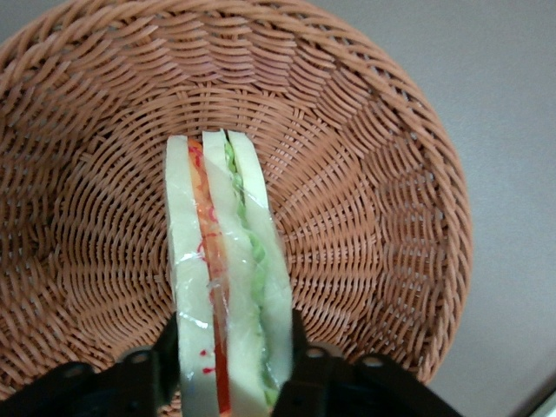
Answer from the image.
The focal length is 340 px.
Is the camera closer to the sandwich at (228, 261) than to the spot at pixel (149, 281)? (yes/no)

Yes

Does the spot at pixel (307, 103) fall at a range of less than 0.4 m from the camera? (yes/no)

Yes

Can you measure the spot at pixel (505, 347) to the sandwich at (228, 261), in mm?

249 mm

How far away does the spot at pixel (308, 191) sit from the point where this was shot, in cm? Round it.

22 cm

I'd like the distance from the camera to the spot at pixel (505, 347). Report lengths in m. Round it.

0.26 m

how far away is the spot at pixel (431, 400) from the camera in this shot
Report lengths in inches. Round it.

4 in

